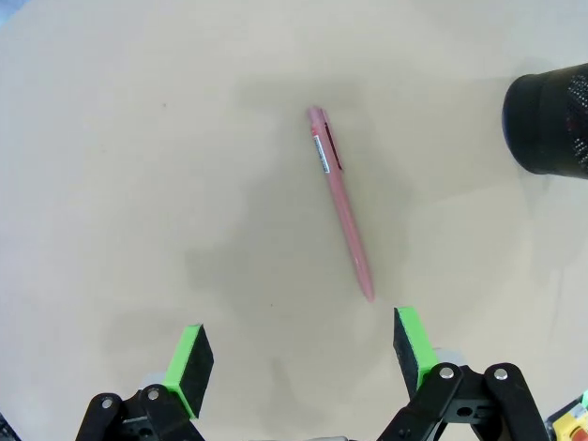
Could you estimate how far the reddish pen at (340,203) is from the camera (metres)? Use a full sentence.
The camera's distance to the reddish pen at (340,203) comes out to 0.228 meters.
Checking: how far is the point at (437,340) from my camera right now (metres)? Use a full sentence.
In camera coordinates, the point at (437,340) has a depth of 0.256 meters.
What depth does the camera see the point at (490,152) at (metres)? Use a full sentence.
The point at (490,152) has a depth from the camera of 0.224 meters.
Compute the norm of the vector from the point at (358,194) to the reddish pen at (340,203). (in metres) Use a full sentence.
The segment joining the point at (358,194) and the reddish pen at (340,203) has a length of 0.014 meters.
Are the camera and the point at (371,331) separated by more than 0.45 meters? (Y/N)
N
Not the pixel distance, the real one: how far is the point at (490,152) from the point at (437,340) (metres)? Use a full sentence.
The real-world distance between the point at (490,152) and the point at (437,340) is approximately 0.157 meters.
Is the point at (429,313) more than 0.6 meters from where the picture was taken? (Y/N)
N
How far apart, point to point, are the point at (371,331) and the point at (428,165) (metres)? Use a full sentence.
The 3D distance between the point at (371,331) and the point at (428,165) comes to 0.133 meters.
